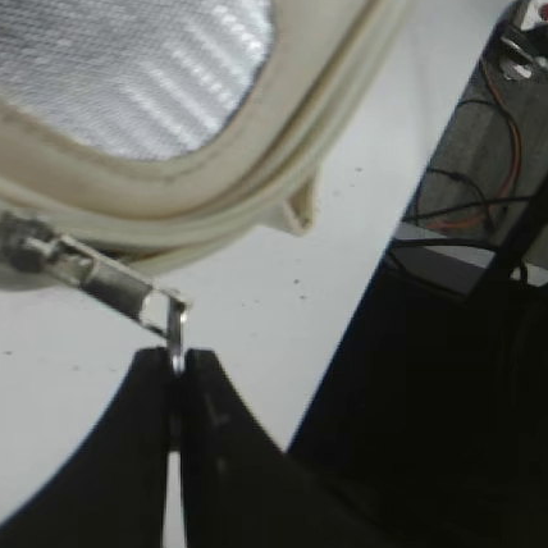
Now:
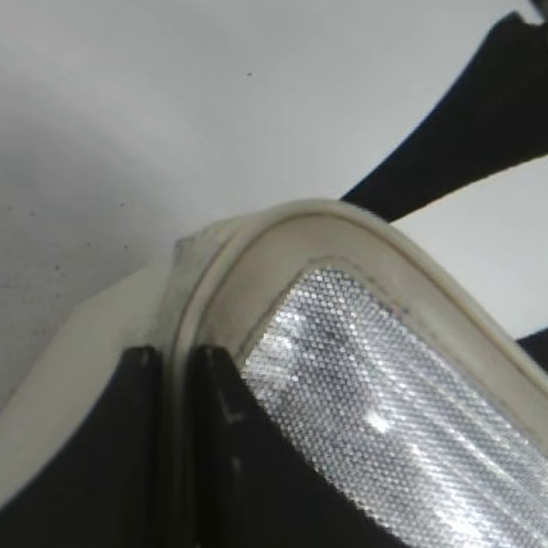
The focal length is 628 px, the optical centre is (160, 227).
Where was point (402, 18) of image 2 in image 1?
out of view
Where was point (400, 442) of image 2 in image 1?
out of view
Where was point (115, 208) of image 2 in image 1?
out of view
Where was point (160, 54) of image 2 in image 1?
out of view
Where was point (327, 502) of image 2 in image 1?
on the gripper
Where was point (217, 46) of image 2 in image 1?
out of view
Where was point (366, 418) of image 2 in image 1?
out of view
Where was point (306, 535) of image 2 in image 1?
on the gripper
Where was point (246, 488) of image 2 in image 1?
on the gripper
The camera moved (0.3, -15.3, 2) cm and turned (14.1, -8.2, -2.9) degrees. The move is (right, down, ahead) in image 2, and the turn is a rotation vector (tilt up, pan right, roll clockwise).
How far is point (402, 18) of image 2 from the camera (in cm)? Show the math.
Same point in image 1: out of view, so can't triangulate
Depth by eye ≈ 36.2 cm
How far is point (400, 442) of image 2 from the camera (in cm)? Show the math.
Same point in image 1: out of view, so can't triangulate
Depth by eye ≈ 15.4 cm
